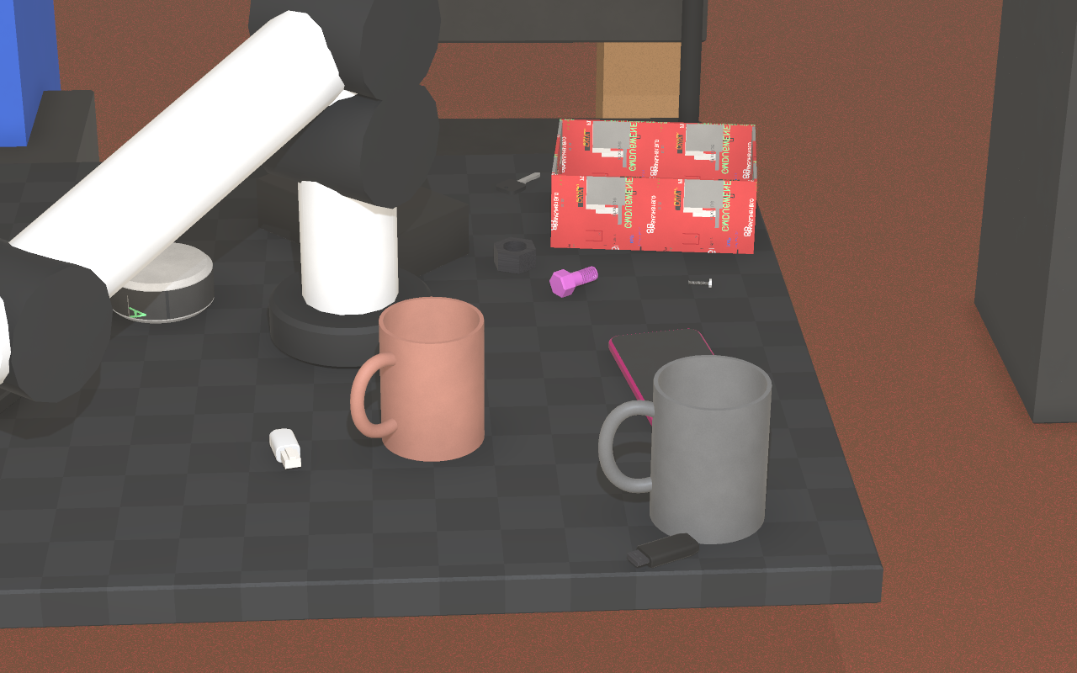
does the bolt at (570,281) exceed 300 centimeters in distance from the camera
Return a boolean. False
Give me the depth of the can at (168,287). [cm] 198
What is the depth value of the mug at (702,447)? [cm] 167
